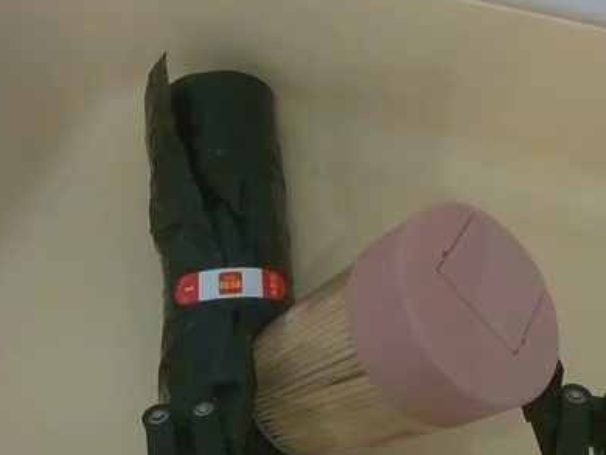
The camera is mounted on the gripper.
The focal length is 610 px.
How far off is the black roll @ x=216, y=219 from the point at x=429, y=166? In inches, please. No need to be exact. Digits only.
4

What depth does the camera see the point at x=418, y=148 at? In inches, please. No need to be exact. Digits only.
10

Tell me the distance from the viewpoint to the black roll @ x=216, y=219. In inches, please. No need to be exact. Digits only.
8

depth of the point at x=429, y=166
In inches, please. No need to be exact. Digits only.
10

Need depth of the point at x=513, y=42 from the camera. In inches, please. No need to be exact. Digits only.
8

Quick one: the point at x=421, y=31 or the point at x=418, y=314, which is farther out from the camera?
point at x=421, y=31

